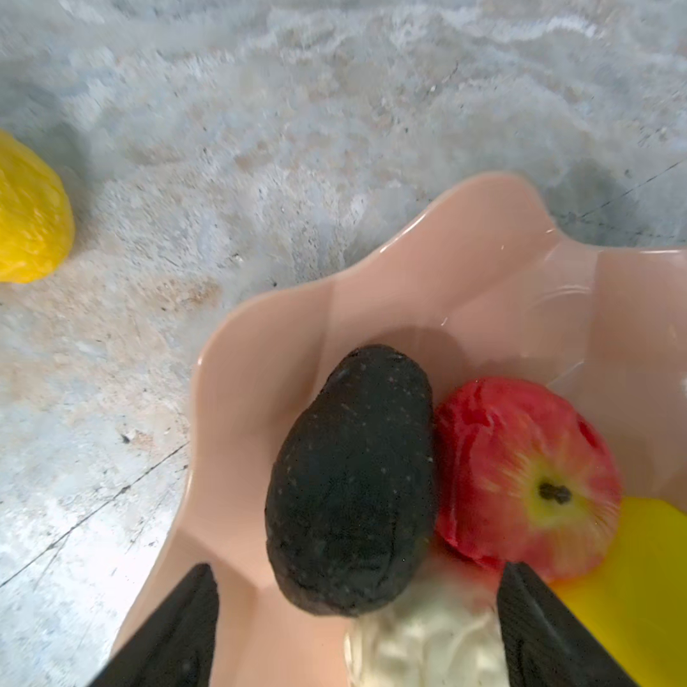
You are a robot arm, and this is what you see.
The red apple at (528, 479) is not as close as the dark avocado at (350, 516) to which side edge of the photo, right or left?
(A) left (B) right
A
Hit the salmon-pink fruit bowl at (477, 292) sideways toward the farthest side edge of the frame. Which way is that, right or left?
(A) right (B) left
B
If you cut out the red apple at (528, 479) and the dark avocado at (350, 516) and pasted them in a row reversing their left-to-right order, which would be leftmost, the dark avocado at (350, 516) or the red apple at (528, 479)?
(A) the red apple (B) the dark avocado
A
